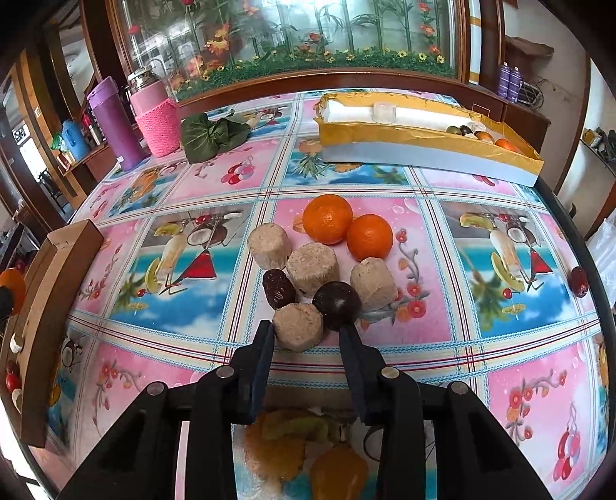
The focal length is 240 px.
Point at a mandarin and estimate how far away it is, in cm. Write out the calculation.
Pixel: (328, 215)
Edges: (305, 208), (348, 228)
Apparent size = √((348 - 305)² + (228 - 208)²) = 47 px
Physical size ≈ 3.2 cm
Distance = focal length · physical size / apparent size = 240 · 3.2 / 47 = 16.3 cm
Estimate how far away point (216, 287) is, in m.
0.16
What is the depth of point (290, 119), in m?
0.34
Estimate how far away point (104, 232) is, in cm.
24.1
